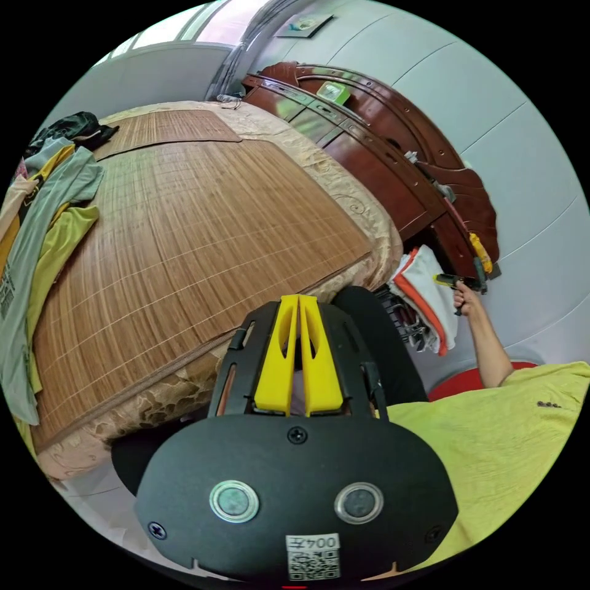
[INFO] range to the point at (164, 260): 0.350 m
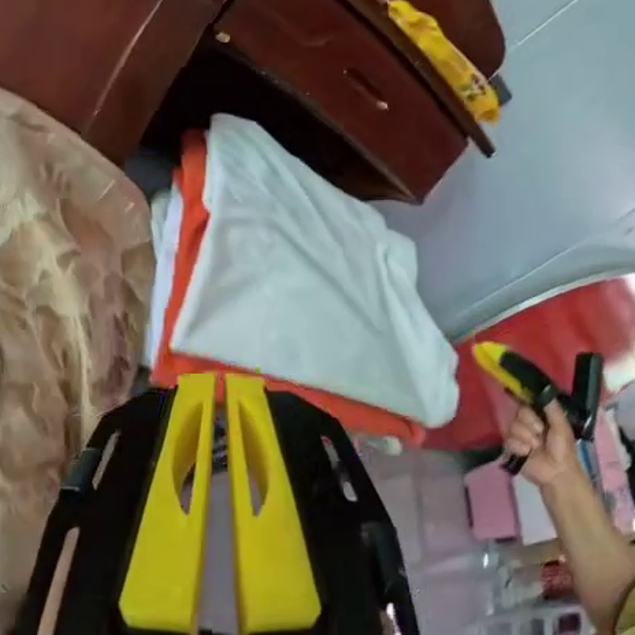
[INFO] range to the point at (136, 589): 0.051 m
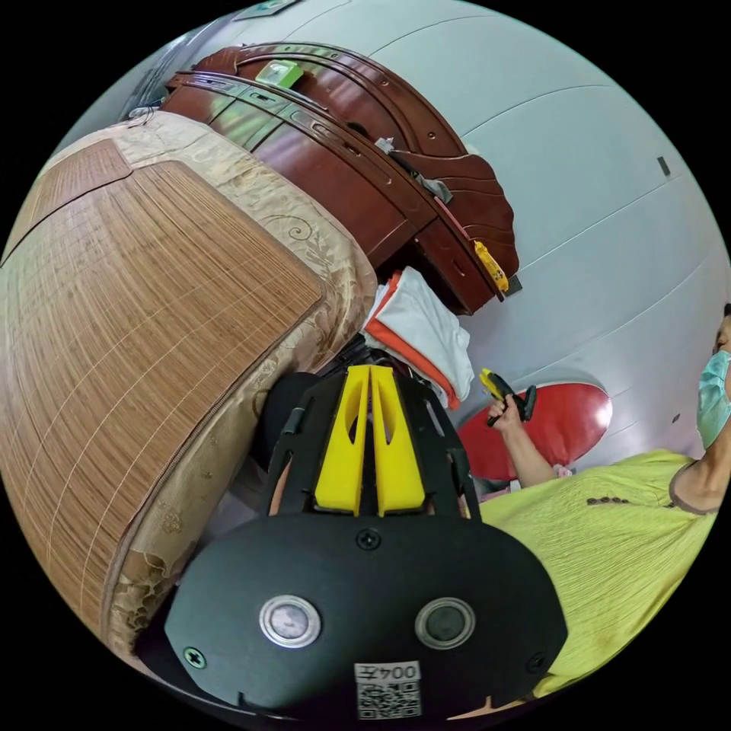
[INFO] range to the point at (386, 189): 0.635 m
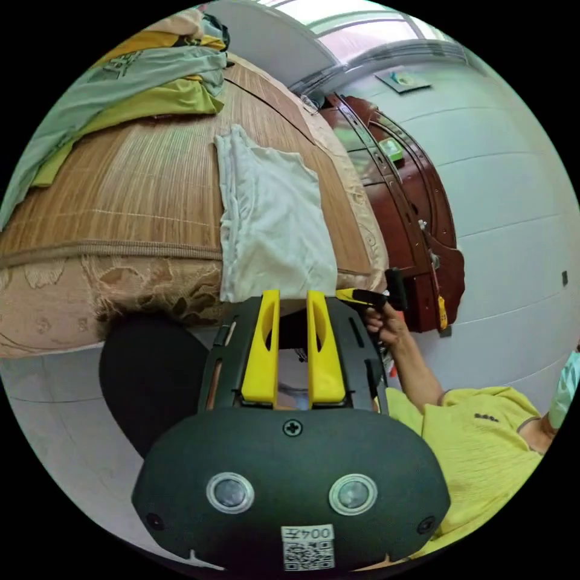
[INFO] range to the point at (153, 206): 0.190 m
